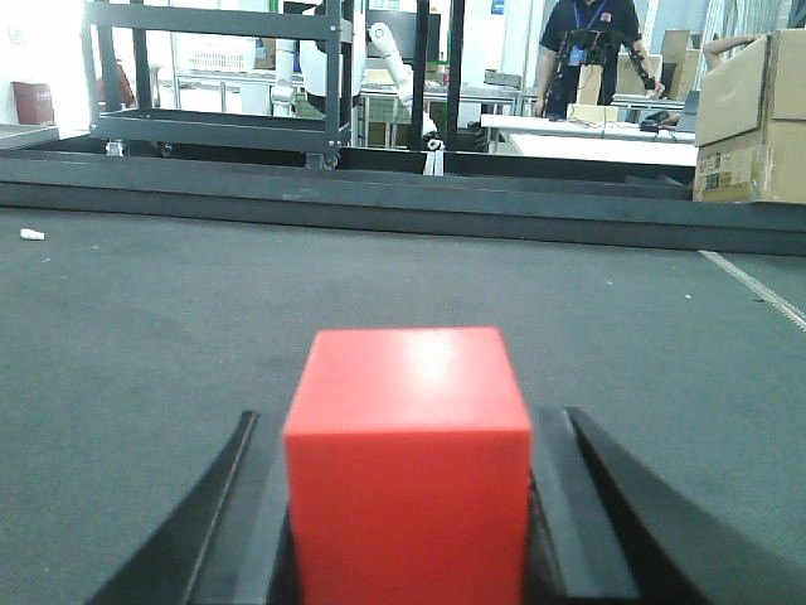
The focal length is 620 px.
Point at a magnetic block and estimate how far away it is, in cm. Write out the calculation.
Location: (406, 465)
Opposite edges: (286, 465), (529, 465)
Apparent size = 529 - 286 = 243 px
Physical size ≈ 3.3 cm
Distance from the camera = focal length · physical size / apparent size = 620 · 3.3 / 243 = 8.4 cm
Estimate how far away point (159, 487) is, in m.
0.414
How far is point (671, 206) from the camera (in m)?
0.953
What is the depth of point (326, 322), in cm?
67.0
